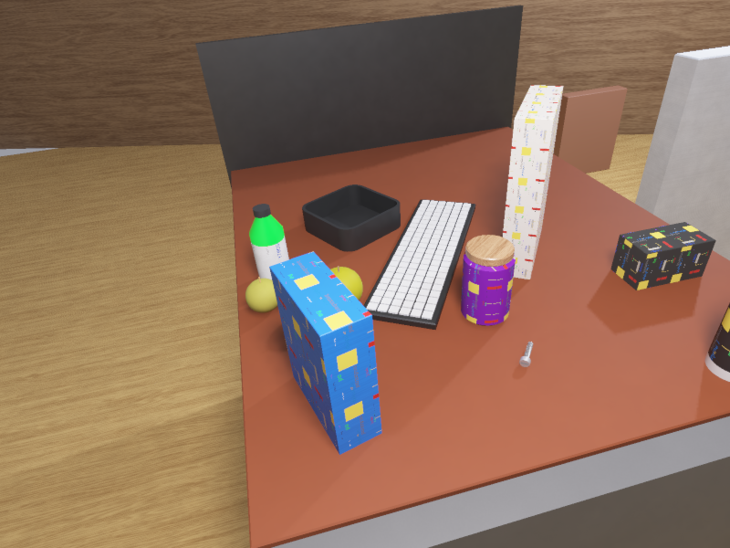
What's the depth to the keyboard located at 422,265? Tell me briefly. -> About 0.911 m.
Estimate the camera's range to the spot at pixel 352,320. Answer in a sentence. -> It's about 0.511 m away.
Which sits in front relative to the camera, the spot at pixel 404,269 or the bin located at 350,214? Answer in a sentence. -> The closer one is the spot at pixel 404,269.
